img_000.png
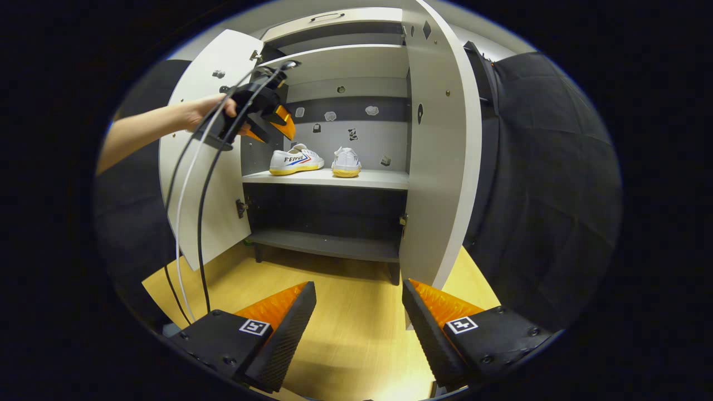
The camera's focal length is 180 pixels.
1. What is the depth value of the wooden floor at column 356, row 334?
approx. 299 millimeters
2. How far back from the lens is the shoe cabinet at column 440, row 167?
approx. 167 millimeters
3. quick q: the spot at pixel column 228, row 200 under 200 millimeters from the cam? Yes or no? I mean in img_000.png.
no
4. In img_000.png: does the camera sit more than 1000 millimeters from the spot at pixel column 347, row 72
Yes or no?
no
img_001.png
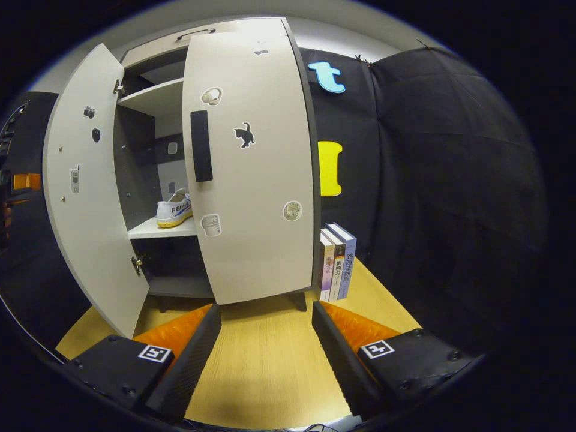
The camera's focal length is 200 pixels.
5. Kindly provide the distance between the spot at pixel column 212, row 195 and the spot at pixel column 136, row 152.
approx. 390 millimeters
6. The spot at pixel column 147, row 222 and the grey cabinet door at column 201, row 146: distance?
approx. 374 millimeters
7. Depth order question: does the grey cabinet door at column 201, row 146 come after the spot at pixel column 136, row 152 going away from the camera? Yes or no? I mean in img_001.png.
no
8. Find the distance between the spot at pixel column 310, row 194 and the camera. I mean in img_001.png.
approx. 418 millimeters
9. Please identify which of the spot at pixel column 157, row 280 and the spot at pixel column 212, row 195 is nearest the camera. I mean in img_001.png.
the spot at pixel column 212, row 195
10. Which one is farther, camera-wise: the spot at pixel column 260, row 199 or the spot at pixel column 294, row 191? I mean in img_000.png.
the spot at pixel column 294, row 191
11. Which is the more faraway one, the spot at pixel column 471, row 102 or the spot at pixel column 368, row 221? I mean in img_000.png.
the spot at pixel column 368, row 221
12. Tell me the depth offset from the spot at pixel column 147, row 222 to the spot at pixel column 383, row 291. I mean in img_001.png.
approx. 128 millimeters
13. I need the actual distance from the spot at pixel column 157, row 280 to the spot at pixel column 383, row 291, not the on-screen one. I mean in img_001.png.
approx. 792 millimeters
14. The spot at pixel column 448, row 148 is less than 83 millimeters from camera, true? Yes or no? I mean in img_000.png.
no
